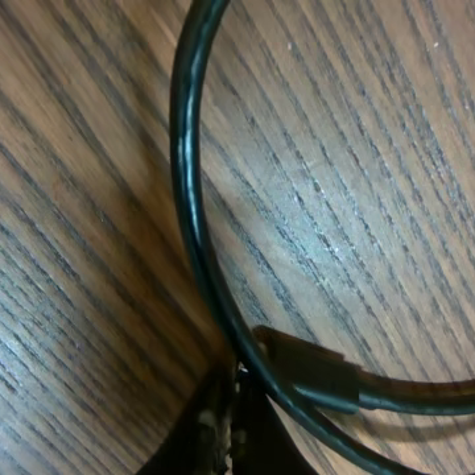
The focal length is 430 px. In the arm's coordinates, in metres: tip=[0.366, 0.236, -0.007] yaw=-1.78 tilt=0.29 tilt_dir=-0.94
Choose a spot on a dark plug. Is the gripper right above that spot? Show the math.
Dark plug: pixel (309, 378)
Going straight down, the gripper lands at: (226, 382)
Error right in the image ≈ 0.018 m
Error up in the image ≈ 0.003 m
Image right, in the arm's axes = (cos(yaw), sin(yaw)) = (cos(-1.78), sin(-1.78)) = (-0.208, -0.978)
Image up, in the arm's axes = (-sin(yaw), cos(yaw)) = (0.978, -0.208)
Move = error right · image right + error up · image up = 0.018 · (-0.208, -0.978) + 0.003 · (0.978, -0.208) = (-0.001, -0.018) m
New position = tip + move = (0.366, 0.236) + (-0.001, -0.018) = (0.365, 0.218) m
Length of the move = √((-0.001)² + (-0.018)²) = 0.018 m
Lined up (within 0.02 m)? 0.018 < 0.02, so yes
